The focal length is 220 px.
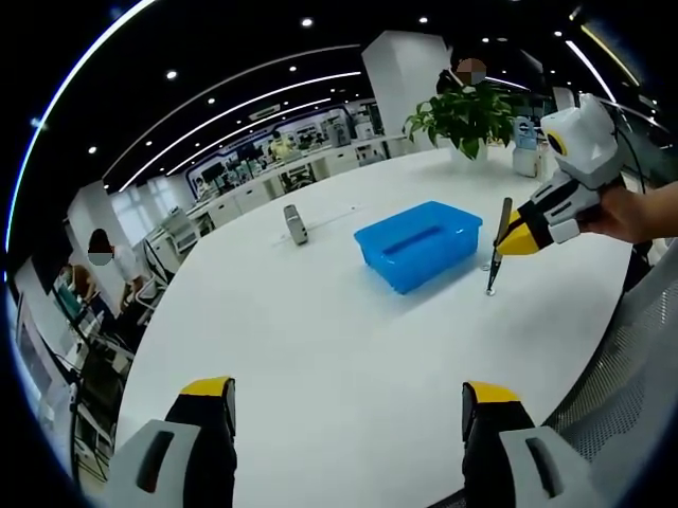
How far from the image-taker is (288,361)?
24.8 cm

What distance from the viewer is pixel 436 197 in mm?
514

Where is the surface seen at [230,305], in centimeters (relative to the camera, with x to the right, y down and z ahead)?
(-23.2, 6.1, 37.8)

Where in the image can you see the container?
[418, 243]

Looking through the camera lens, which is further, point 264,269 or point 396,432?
point 264,269

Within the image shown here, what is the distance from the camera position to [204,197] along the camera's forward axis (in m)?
4.267

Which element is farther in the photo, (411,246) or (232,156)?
(232,156)

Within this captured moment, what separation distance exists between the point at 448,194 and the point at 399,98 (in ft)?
10.041

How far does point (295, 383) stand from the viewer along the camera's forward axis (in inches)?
8.70

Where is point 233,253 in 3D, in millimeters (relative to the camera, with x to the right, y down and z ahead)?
(-350, -58, 592)

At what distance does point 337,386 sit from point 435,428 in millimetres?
107

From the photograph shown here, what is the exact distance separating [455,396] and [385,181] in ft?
2.343

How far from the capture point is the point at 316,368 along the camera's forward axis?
0.232 m

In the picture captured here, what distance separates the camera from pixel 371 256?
310mm

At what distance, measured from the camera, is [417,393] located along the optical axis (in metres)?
0.180

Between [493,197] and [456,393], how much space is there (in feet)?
1.586

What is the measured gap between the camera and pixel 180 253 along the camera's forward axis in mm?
2403

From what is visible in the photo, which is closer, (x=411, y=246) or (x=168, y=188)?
(x=411, y=246)
